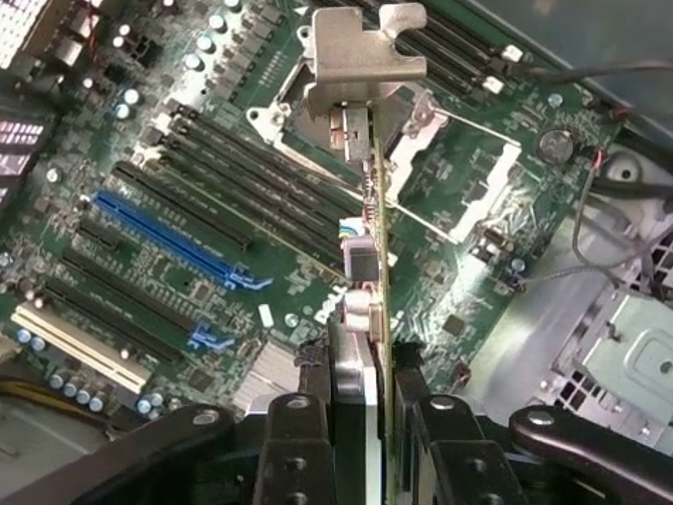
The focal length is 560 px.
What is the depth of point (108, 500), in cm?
8.0
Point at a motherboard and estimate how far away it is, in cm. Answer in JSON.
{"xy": [160, 272], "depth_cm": 33.2}
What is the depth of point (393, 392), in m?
0.132
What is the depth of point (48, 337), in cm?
31.8
